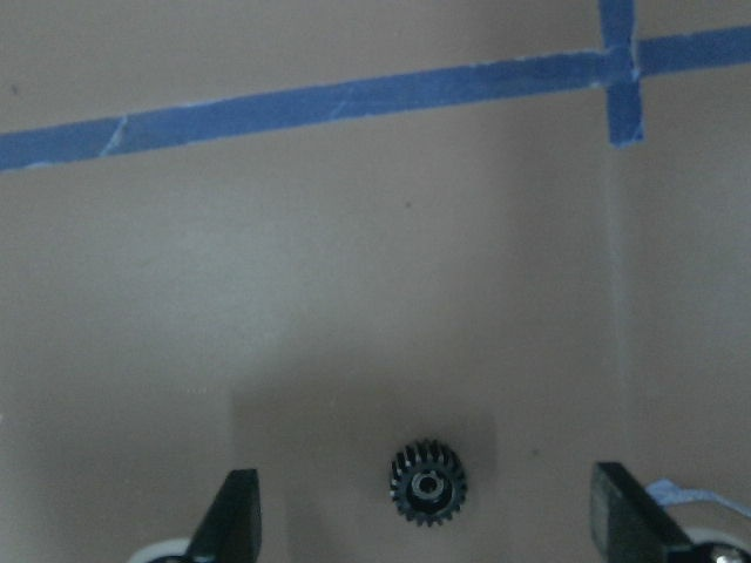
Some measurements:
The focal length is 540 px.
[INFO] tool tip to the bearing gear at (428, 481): 0.4 centimeters
